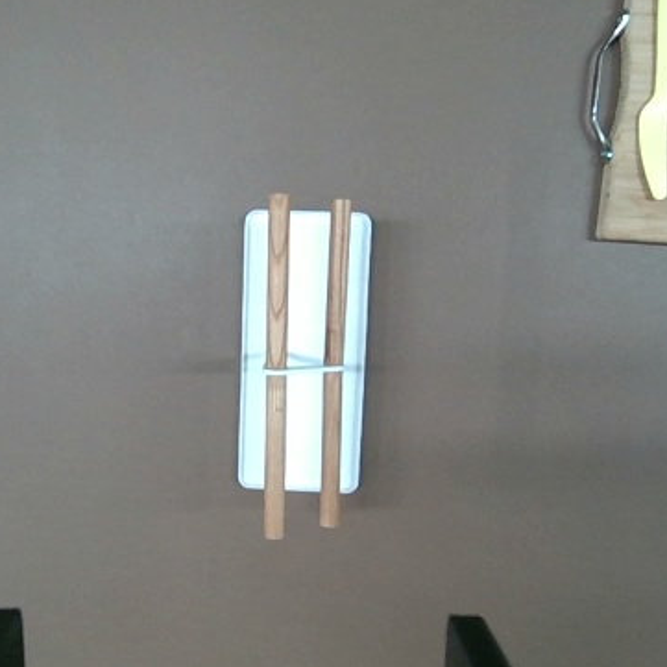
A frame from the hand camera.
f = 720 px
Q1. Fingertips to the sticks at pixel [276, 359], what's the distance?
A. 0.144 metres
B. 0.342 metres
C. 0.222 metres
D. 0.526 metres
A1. B. 0.342 metres

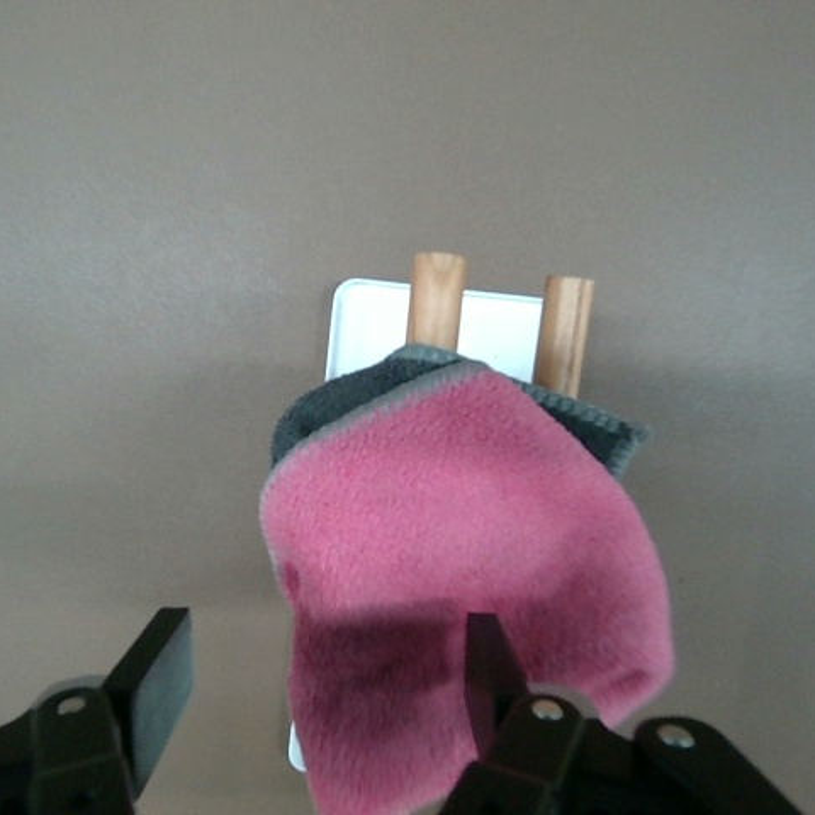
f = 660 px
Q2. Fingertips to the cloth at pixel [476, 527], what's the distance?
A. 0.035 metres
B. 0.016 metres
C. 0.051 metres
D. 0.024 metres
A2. C. 0.051 metres

